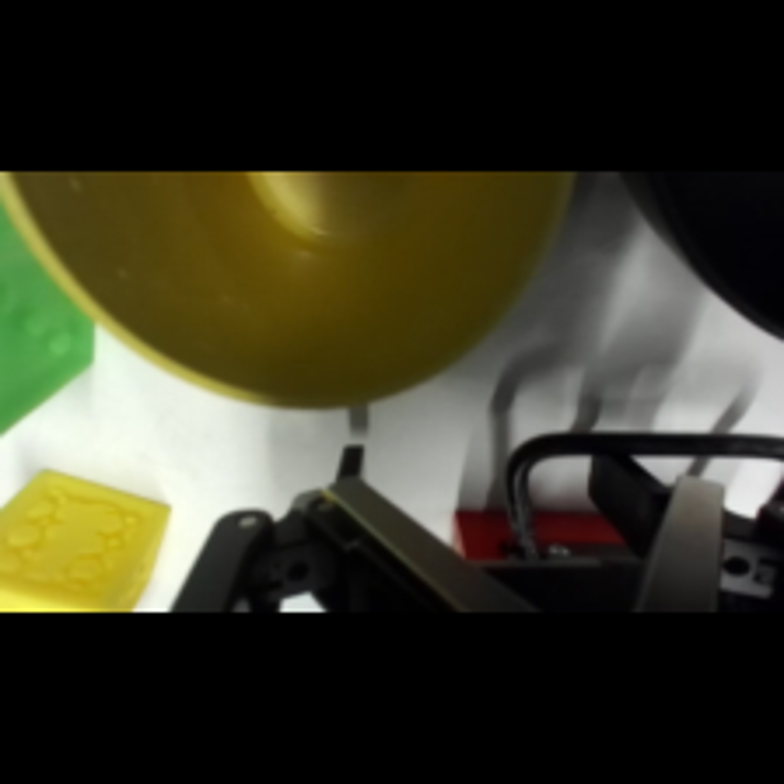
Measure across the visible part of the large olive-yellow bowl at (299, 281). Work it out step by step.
Physical span ≈ 7.0 cm
Edges: (64, 288), (519, 288)
Span in the image = 519 − 64 = 455 px
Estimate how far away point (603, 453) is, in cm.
13.5
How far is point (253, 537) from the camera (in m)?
0.096
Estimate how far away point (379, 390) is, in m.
0.073
